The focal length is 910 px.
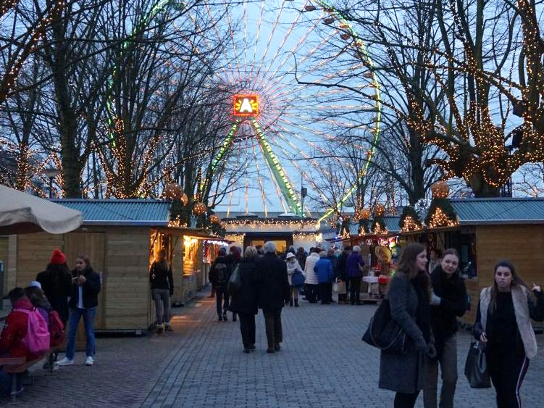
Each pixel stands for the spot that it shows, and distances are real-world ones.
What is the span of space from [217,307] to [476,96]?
9585 millimetres

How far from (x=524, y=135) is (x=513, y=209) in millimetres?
1555

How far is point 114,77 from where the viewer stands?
81.6 feet

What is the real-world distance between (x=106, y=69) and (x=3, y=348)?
39.7 ft

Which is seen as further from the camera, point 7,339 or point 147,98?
point 147,98

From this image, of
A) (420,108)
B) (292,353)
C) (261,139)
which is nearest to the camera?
(292,353)

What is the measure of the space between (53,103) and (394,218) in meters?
15.0

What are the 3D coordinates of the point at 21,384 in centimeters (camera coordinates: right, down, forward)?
(-295, 213, 1094)

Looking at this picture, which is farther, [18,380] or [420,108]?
[420,108]

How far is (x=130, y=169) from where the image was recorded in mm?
30571

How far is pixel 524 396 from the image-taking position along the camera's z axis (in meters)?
10.2

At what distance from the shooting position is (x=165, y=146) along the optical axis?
38.9 metres

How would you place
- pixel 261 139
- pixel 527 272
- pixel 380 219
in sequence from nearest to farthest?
1. pixel 527 272
2. pixel 380 219
3. pixel 261 139

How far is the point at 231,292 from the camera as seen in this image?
15.2m

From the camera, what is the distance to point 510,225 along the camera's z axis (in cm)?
1829

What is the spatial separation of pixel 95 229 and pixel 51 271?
4966 mm

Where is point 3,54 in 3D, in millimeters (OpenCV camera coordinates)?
(-5702, -3181, 19719)

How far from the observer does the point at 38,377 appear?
12404 millimetres

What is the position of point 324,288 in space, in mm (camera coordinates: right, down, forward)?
(1715, 2784, 29908)

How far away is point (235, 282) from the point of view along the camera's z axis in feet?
49.5

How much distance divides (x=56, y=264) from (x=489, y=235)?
894 centimetres

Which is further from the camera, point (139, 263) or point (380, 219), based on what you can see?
point (380, 219)

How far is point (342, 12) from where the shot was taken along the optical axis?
17772 millimetres
